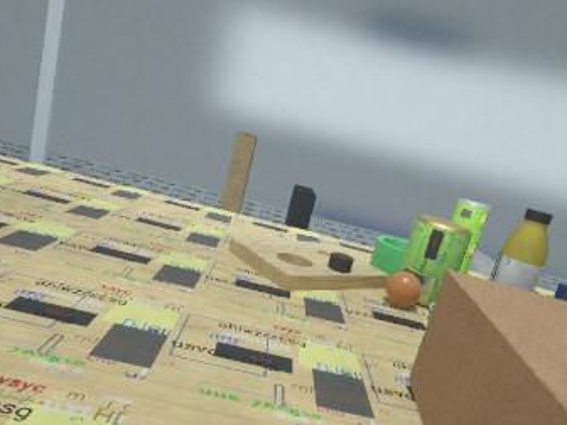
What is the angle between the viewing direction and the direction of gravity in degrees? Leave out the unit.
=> 80
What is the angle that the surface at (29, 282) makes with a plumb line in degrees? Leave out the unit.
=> 90
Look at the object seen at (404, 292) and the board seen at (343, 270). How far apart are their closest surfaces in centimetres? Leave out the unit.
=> 2.7
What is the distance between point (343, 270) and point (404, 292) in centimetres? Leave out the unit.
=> 8.0
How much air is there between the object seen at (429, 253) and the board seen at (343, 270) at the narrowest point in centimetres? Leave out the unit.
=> 0.7
